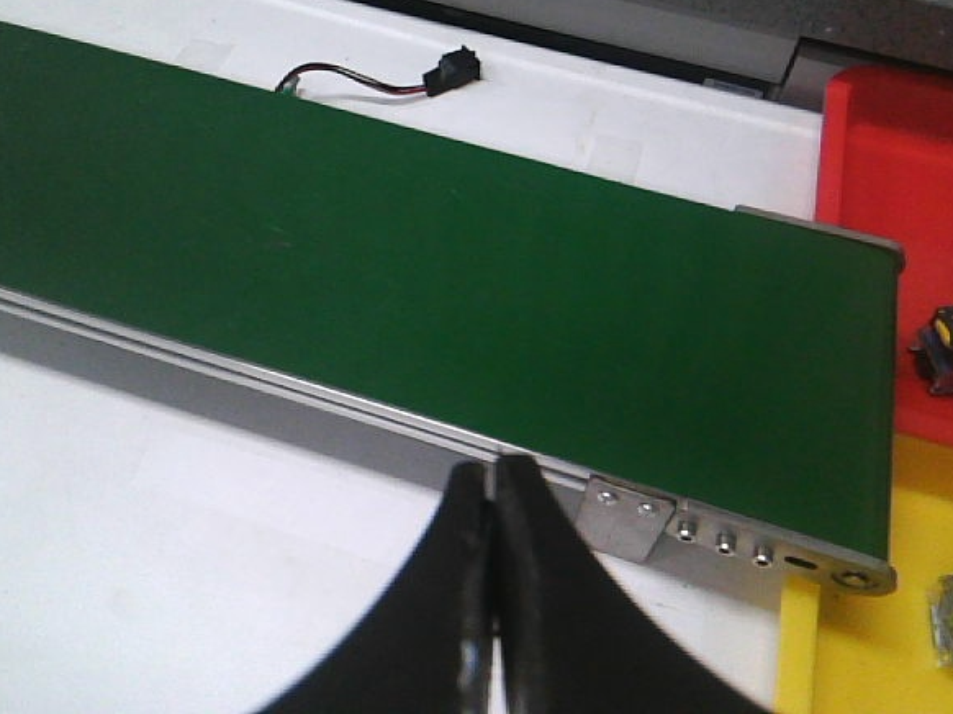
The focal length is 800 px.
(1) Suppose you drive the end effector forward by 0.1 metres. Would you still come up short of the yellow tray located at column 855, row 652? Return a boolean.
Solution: True
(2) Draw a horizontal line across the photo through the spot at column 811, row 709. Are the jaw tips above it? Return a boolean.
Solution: True
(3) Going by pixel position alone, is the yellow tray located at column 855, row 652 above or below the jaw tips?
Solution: Below
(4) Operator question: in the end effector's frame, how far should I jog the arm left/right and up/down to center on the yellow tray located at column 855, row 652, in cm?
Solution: right 14.8 / down 18.2
